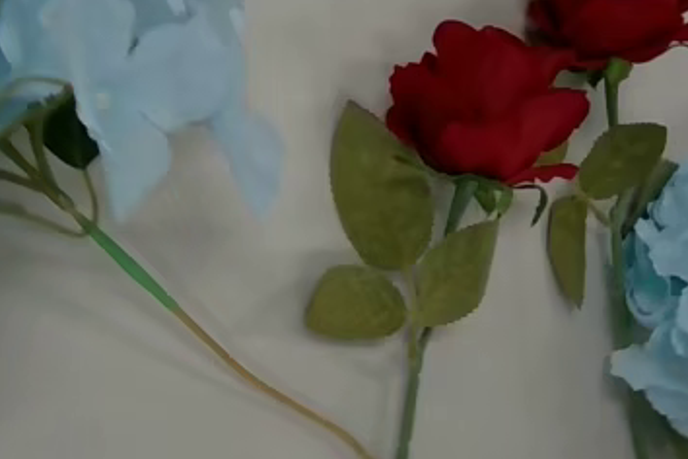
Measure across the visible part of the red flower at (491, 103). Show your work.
True size ≈ 8.4 cm
Opposite edges: (391, 86), (583, 119)
Size in pixels = √((583 - 391)² + (119 - 86)²) = 195 px
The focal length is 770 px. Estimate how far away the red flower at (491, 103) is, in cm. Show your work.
Distance = focal length · true size / size in pixels = 770 · 8.4 / 195 = 33.2 cm
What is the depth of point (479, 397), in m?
0.37
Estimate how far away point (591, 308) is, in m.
0.42
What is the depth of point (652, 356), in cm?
39.3
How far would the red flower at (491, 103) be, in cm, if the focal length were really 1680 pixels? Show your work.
Distance = focal length · true size / size in pixels = 1680 · 8.4 / 195 = 72.4 cm
